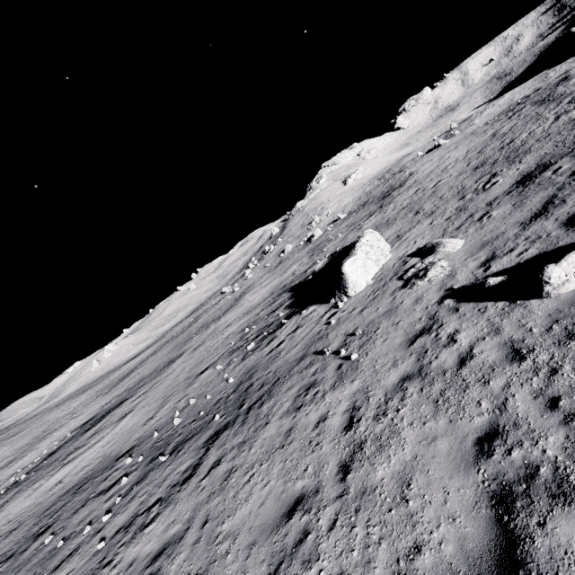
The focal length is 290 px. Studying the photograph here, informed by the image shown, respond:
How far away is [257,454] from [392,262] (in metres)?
12.4

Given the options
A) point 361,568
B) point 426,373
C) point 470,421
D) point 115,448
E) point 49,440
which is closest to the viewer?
point 361,568

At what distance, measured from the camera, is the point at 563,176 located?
12711 mm

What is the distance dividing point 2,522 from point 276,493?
21.8 m

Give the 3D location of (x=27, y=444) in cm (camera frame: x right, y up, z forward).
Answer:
(-3492, -2105, 3859)

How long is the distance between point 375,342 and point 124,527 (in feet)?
33.8

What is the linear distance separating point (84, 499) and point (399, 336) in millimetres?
15695

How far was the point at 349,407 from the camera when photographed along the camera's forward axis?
7969 mm

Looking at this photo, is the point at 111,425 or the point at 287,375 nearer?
the point at 287,375

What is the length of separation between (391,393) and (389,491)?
2.53m

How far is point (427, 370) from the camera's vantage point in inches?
292

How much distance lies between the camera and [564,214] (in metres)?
9.91

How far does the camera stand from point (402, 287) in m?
12.6

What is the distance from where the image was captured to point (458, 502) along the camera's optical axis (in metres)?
4.54

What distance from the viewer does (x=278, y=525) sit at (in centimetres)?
610

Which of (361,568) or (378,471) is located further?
(378,471)

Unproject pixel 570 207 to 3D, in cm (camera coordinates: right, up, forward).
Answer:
(988, 277, 1002)

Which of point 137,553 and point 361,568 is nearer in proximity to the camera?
point 361,568

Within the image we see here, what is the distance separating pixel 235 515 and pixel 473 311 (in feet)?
27.5

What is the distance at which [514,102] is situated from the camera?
151ft

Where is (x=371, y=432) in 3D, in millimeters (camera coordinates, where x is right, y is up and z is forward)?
(1975, -3411, 6758)

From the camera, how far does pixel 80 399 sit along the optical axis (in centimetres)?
4884

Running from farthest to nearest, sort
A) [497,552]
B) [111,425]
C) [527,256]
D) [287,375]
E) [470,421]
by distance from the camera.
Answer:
[111,425] → [287,375] → [527,256] → [470,421] → [497,552]
